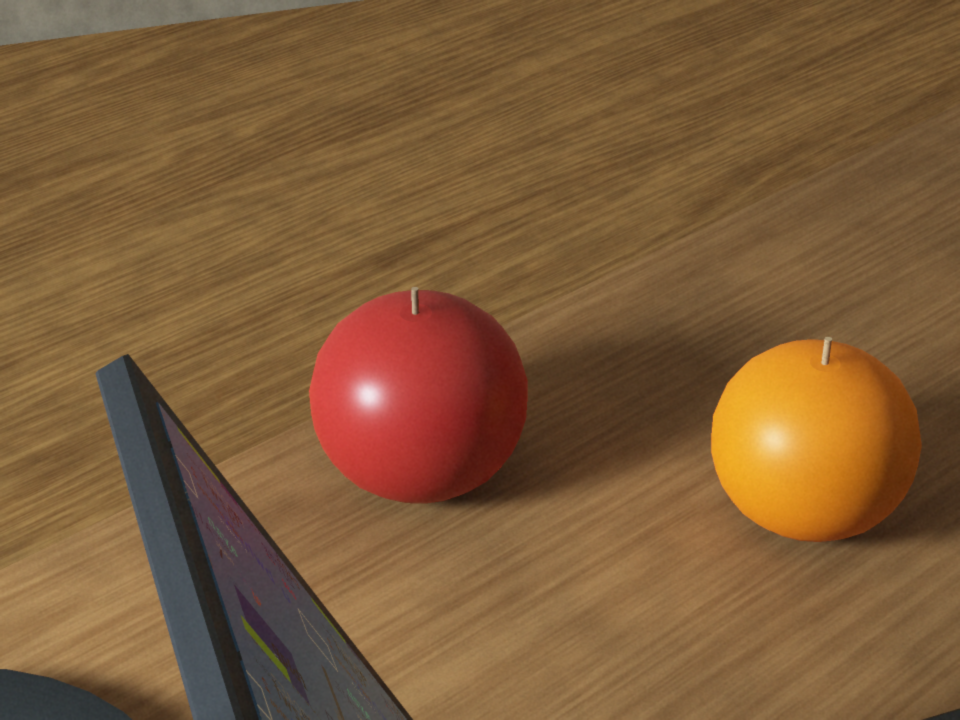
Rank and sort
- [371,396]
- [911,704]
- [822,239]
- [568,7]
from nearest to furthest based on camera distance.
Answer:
1. [911,704]
2. [371,396]
3. [822,239]
4. [568,7]

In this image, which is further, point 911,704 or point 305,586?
point 911,704

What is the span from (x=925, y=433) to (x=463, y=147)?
6.464 ft

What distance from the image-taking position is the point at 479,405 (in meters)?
0.582

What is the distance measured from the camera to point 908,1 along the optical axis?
3014mm

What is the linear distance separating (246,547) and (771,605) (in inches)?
10.85

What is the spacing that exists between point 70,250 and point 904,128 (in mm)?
1288

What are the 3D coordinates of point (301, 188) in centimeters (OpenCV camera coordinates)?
(-26.6, -25.5, 248.1)

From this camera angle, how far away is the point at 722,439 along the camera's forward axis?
0.584m

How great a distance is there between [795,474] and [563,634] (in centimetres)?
9.5

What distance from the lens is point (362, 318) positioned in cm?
59.7

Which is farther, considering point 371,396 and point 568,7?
point 568,7

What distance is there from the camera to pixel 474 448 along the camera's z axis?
0.585 metres

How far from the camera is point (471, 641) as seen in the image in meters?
0.563

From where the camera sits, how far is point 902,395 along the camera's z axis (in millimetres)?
578

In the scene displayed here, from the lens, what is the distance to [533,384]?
2.239 ft

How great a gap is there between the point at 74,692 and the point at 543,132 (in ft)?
7.068

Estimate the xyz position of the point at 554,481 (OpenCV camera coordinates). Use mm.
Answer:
(28, 46, 632)

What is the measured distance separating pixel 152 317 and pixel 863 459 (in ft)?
5.706

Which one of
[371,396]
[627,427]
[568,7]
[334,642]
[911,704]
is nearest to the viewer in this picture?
[334,642]

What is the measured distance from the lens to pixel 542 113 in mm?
2671

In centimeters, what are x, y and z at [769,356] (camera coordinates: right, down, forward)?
(10.2, -0.1, 58.8)

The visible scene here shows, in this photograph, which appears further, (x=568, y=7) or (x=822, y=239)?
(x=568, y=7)
